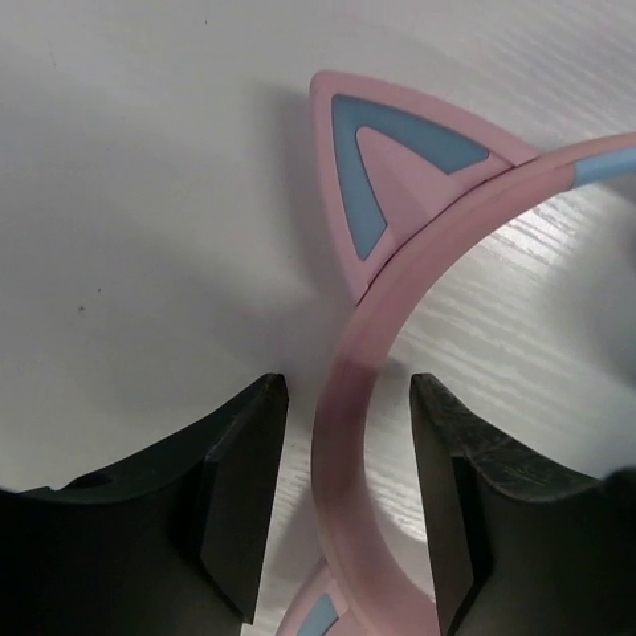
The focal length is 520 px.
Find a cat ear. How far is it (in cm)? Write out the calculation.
Position in the image: (402, 153)
Endpoints: (321, 73), (436, 215)
Apparent size = √((436 − 321)² + (215 − 73)²) = 183 px
Real size ≈ 4.0 cm
Depth = focal length × real size / apparent size = 520 × 4.0 / 183 = 11.4 cm
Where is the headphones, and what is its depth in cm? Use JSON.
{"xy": [422, 178], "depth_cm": 11.5}
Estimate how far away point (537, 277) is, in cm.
15.3
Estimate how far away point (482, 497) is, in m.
0.062
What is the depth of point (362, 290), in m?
0.121
